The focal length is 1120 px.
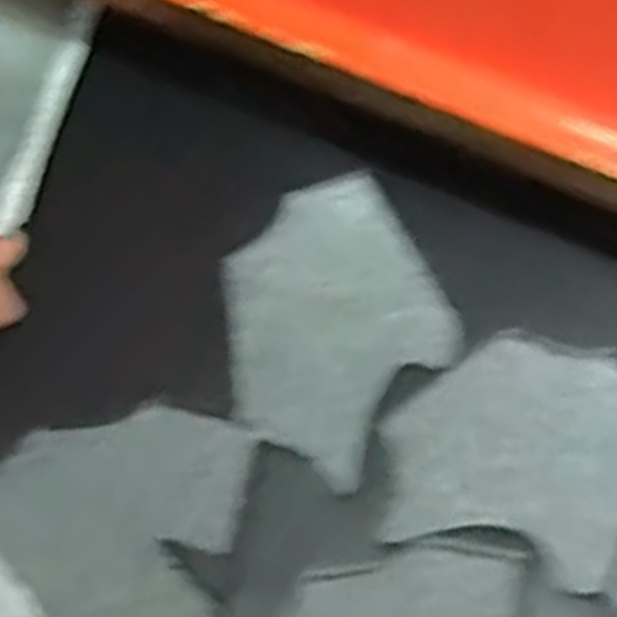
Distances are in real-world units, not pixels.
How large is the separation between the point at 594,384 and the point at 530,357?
0.032 metres

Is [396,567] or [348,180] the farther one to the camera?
[348,180]

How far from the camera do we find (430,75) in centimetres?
52.6

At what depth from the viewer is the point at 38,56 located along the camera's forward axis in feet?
1.856

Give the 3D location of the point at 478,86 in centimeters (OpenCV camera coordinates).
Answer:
(8.2, -10.6, 52.5)

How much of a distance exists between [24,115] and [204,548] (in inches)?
8.89

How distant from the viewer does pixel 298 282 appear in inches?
20.82

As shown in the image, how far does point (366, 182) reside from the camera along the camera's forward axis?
0.561 metres

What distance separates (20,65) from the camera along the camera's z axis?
0.561m

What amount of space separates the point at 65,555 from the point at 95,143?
0.199 metres

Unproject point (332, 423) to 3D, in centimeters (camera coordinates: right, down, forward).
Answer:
(1.1, 4.8, 50.0)

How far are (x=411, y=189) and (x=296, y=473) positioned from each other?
0.598 ft

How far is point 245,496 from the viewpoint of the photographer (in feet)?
1.568

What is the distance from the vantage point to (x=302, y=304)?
1.725 ft

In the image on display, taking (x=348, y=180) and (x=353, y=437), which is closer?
(x=353, y=437)

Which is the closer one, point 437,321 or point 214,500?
point 214,500

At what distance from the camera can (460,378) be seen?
51.6 centimetres

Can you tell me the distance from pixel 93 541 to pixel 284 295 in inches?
5.39

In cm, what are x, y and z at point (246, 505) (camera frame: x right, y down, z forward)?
(-2.4, 7.8, 47.6)

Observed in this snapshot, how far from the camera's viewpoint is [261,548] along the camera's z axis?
18.44 inches

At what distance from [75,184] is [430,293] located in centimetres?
17.6
